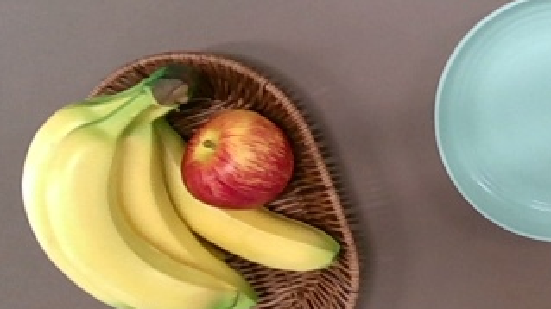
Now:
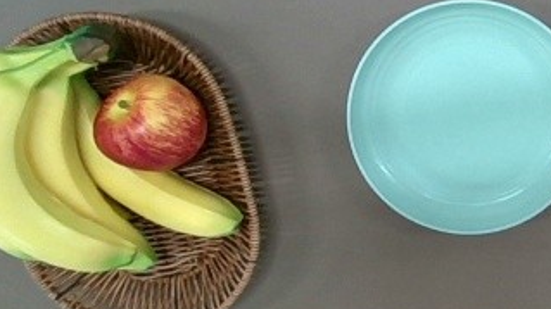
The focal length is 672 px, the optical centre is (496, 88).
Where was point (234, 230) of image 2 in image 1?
[332, 261]
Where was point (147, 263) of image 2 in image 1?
[249, 303]
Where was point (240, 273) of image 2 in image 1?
[343, 304]
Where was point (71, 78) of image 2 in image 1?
[154, 123]
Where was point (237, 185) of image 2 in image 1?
[330, 214]
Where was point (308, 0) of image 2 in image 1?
[381, 14]
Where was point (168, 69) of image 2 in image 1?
[247, 102]
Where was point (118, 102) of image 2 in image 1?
[202, 142]
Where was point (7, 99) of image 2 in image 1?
[96, 151]
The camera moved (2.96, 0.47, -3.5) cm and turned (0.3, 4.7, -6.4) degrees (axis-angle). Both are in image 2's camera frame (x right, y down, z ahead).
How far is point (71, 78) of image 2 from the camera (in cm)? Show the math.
Same point in image 1: (154, 123)
Lens distortion: small
Corrected for the turn = (154, 123) rotated by (-0.3, -4.7, 6.4) degrees = (79, 85)
Disparity in x = 79 − 71 = 8 px, too small to triangulate
Estimated depth ≈ 50.3 cm
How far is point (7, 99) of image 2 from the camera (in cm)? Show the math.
Same point in image 1: (96, 151)
Lens distortion: too large to triangulate
Estimated depth ≈ 46.0 cm
